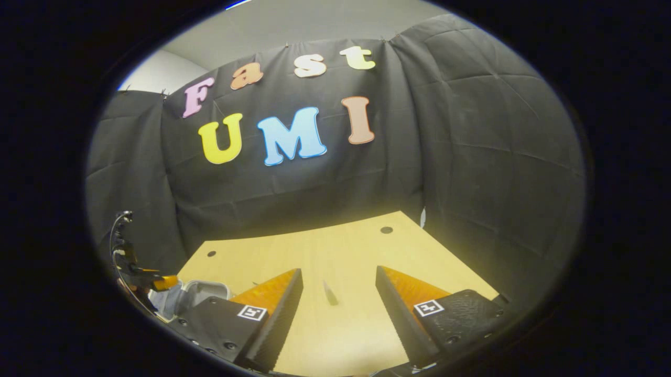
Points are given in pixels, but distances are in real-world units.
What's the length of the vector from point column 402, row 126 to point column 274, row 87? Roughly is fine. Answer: approximately 80 cm
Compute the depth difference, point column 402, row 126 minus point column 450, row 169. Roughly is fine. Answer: approximately 14 cm
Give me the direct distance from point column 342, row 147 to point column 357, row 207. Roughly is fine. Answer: approximately 38 cm
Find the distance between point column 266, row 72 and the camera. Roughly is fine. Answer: approximately 74 cm
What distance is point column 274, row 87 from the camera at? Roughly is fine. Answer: approximately 77 cm
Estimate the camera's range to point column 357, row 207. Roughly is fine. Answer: approximately 94 cm
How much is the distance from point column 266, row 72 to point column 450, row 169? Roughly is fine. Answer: approximately 125 cm
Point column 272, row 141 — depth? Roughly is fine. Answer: approximately 84 cm
